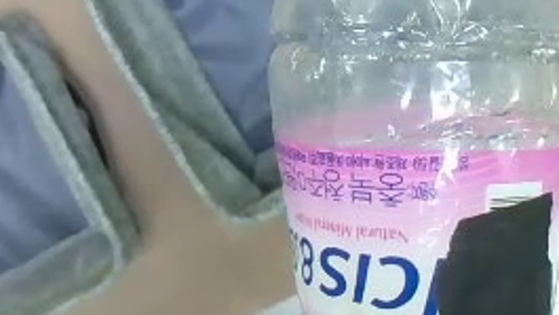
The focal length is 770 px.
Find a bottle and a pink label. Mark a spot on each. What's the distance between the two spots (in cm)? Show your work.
Bottle: at (425, 83), depth ≈ 9.8 cm
Pink label: at (374, 214), depth ≈ 10.3 cm
Gap in the image plane ≈ 1.8 cm
Depth gap = 10.3 − 9.8 = 0.5 cm
Straight-line distance = √(gap in the image plane² + depth gap²) = √(1.8² + 0.5²) = 1.9 cm
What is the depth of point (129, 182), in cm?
60.4
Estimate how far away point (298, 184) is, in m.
0.111
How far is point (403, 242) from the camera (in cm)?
10.2
